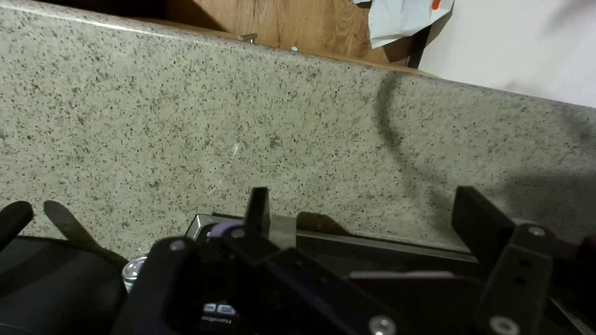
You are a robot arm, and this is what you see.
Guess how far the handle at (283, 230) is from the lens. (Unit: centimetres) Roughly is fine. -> 38 centimetres.
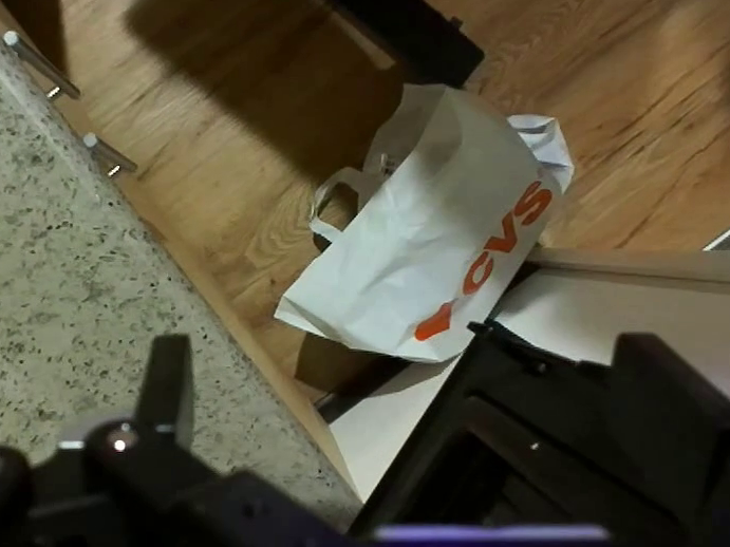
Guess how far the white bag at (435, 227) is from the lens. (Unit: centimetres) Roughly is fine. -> 95 centimetres.
